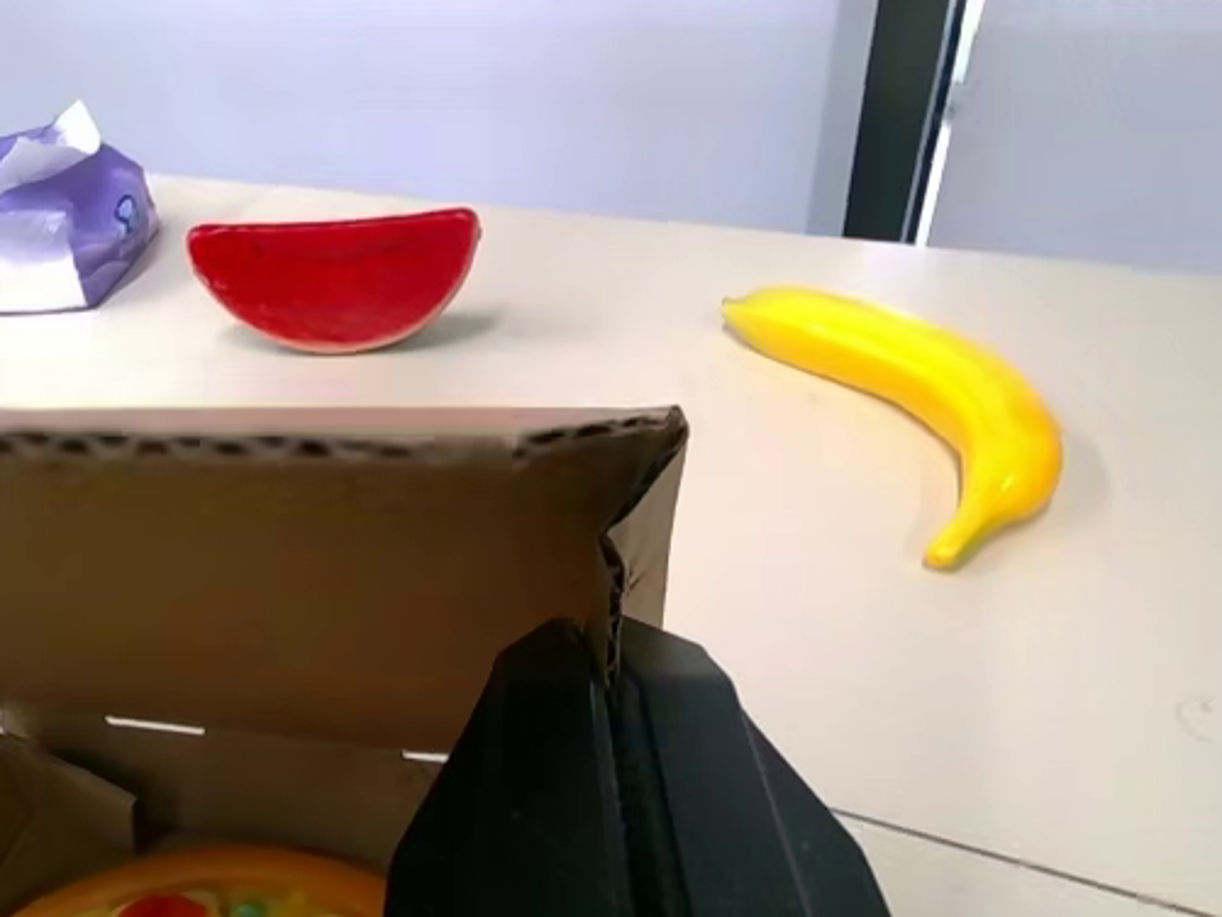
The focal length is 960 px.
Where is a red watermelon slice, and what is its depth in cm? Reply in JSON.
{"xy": [330, 286], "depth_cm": 47.1}
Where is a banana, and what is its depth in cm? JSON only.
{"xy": [954, 384], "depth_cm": 38.5}
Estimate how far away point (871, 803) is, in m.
0.27
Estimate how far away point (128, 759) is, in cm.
24.8
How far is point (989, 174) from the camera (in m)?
0.70
